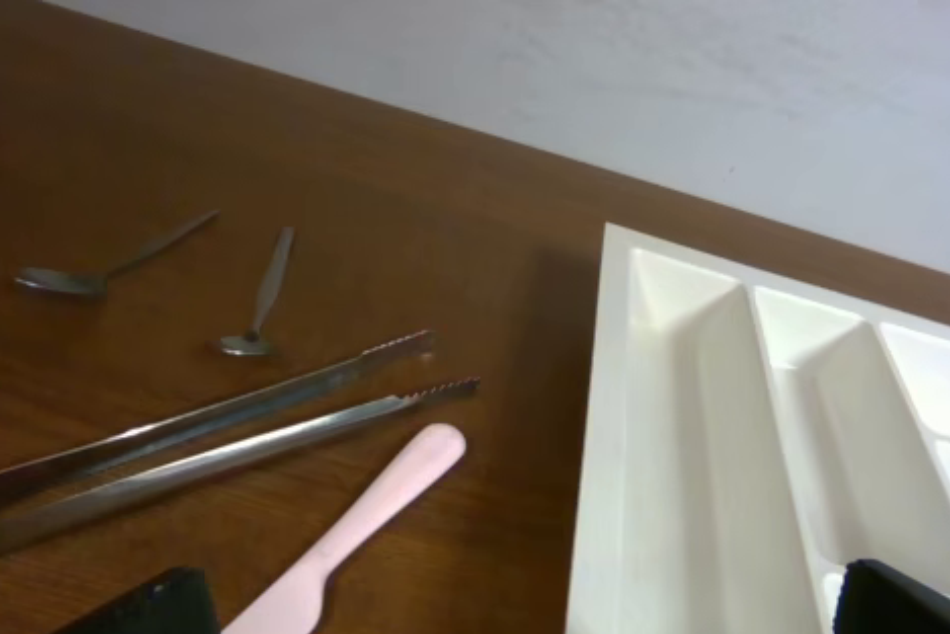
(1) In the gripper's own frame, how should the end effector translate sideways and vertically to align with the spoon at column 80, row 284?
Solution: 22.5 centimeters left, 3.4 centimeters down
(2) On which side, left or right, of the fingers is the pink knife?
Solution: left
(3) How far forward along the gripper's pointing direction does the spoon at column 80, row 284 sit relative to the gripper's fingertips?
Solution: ~23.8 centimeters
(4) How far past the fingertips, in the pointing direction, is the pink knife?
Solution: ~9.0 centimeters
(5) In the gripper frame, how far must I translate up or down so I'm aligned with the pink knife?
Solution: 10.7 centimeters down
